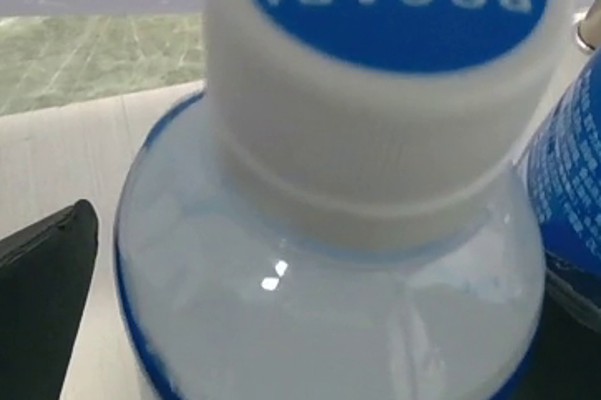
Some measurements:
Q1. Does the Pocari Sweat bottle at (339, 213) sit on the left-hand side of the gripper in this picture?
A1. no

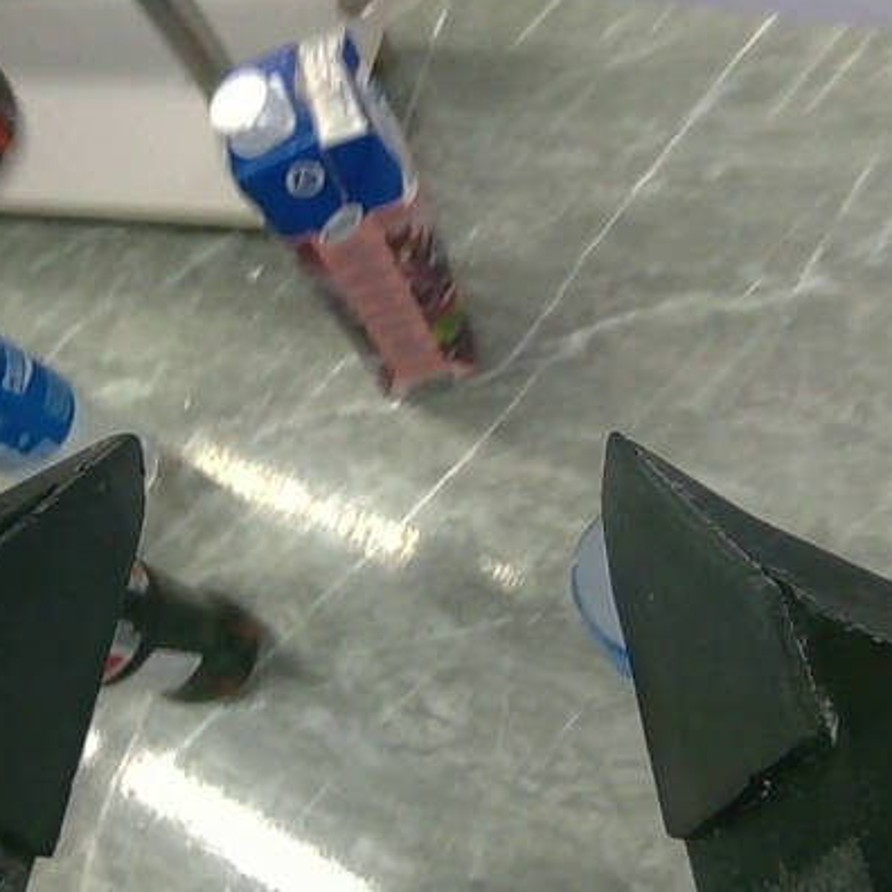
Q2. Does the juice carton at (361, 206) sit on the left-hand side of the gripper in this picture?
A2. yes

